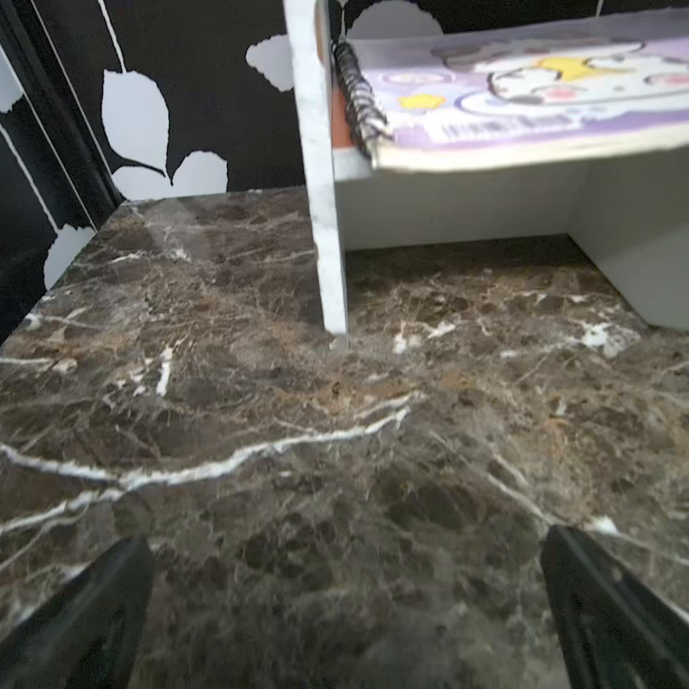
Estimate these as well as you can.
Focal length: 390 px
> Distance the end effector must still advance to draw level with the cartoon-cat notebook in cm? Roughly is fine.
Roughly 10 cm
> Which way is the cartoon-cat notebook from the fingertips, left or right, and how far in cm? Roughly is fine.
Right 10 cm
> How much up-down offset separates the cartoon-cat notebook from the TCP's approach line in the tool frame in cm? Roughly is fine.
Up 10 cm
